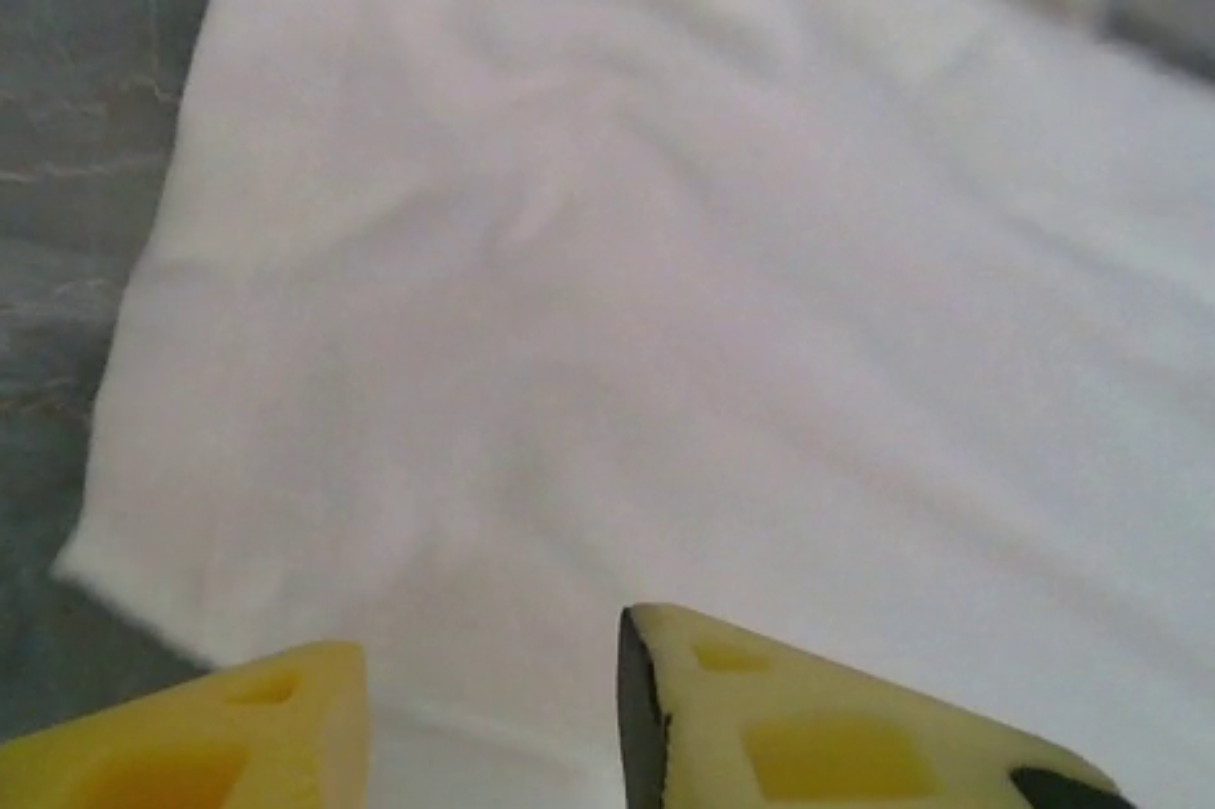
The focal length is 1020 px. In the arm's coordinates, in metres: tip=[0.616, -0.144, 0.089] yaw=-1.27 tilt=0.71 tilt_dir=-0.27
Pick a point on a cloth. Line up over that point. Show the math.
Cloth: pixel (637, 236)
Going straight down, the gripper lands at: (315, 571)
Gap right in the image ≈ 0.055 m
Gap up in the image ≈ 0.054 m
Image right, in the arm's axes = (cos(yaw), sin(yaw)) = (cos(-1.27), sin(-1.27)) = (0.296, -0.955)
Image up, in the arm's axes = (-sin(yaw), cos(yaw)) = (0.955, 0.296)
Move = gap right · image right + gap up · image up = 0.055 · (0.296, -0.955) + 0.054 · (0.955, 0.296) = (0.068, -0.037) m
New position = tip + move = (0.616, -0.144) + (0.068, -0.037) = (0.684, -0.181) m
Distance to move = √(0.068² + (-0.037)²) = 0.077 m
Lined up before the move (within 0.02 m)? 0.077 ≥ 0.02, so no
